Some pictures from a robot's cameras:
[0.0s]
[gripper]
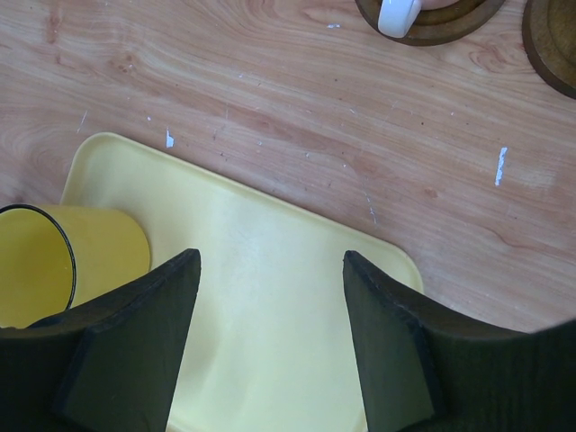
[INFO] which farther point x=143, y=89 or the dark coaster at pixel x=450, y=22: point x=143, y=89
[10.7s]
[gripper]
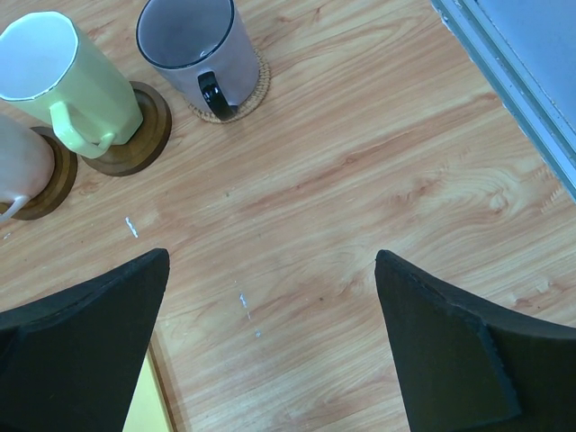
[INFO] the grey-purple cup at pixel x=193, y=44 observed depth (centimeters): 33
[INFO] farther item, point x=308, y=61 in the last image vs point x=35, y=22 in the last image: point x=308, y=61 in the last image
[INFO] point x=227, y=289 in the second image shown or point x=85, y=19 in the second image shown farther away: point x=85, y=19 in the second image shown
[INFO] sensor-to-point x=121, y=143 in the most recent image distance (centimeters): 36
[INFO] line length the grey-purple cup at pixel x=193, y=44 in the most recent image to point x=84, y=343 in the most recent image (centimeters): 32
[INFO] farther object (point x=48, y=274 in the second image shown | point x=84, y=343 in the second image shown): point x=48, y=274 in the second image shown
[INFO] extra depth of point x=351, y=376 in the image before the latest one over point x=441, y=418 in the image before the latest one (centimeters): 19
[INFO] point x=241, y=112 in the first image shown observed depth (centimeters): 28
